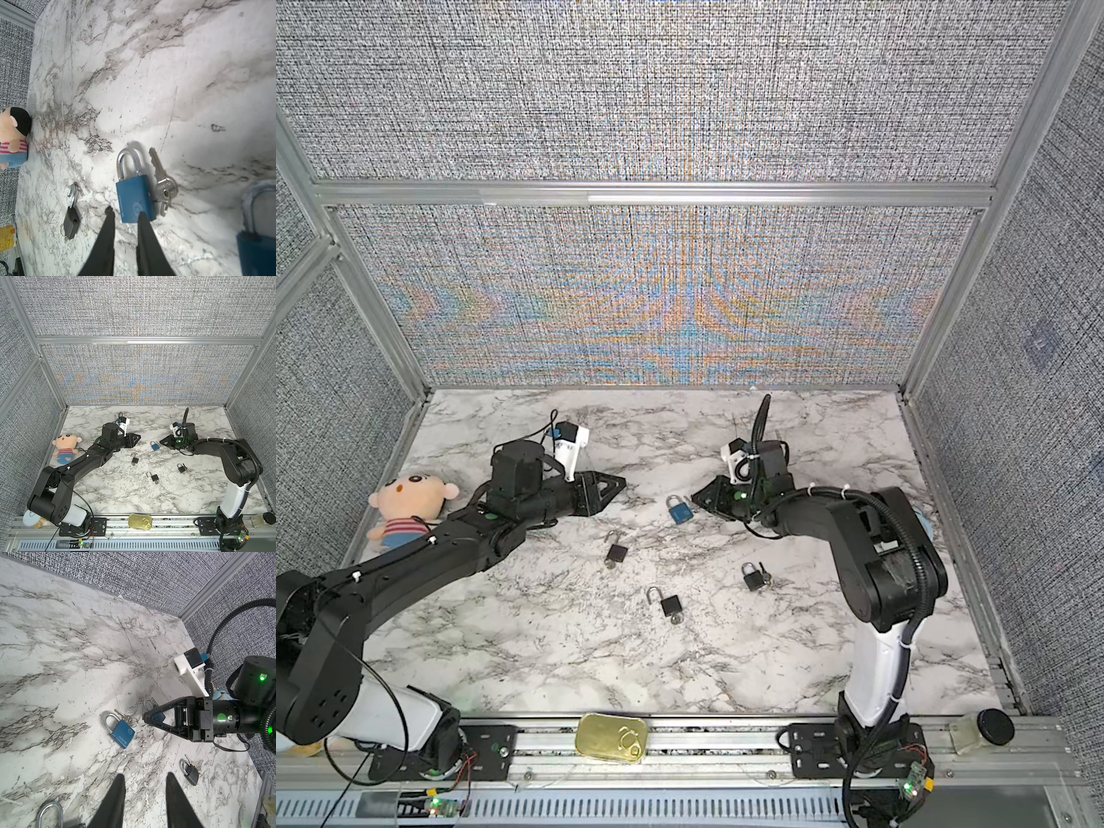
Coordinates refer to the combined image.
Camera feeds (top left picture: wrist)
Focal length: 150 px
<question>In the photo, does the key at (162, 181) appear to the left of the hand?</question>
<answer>no</answer>
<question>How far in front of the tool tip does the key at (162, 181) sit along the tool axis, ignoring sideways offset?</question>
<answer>The key at (162, 181): 1.3 inches.</answer>
